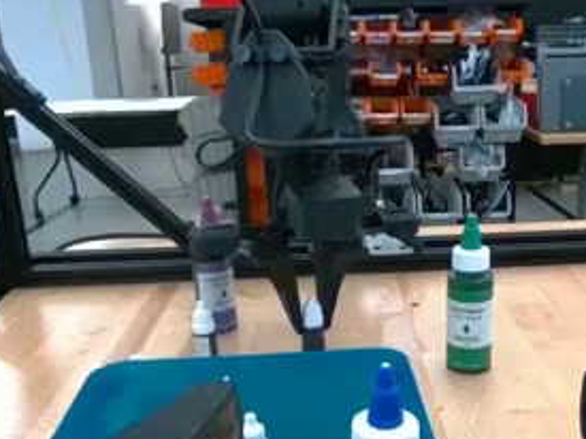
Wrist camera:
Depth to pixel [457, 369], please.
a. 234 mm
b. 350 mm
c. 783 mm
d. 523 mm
d
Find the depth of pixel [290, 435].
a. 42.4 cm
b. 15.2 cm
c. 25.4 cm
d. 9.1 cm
a
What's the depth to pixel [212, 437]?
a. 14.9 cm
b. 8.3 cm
b
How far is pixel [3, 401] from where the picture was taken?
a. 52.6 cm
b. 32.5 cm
a
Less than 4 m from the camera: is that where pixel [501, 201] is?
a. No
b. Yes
b
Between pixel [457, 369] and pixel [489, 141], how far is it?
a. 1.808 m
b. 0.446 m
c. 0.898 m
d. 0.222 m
a
